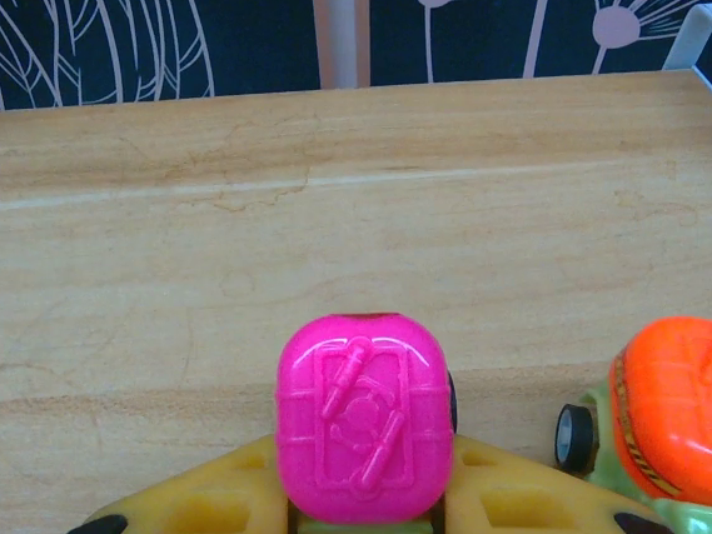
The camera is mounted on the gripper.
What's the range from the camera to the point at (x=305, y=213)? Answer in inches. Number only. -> 5.9
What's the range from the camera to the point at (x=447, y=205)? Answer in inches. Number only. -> 5.9
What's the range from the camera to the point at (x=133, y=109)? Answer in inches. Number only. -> 7.4
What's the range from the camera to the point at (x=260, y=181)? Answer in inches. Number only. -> 6.3
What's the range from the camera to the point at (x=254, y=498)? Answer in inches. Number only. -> 2.6
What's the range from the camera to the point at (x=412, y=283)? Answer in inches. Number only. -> 5.2
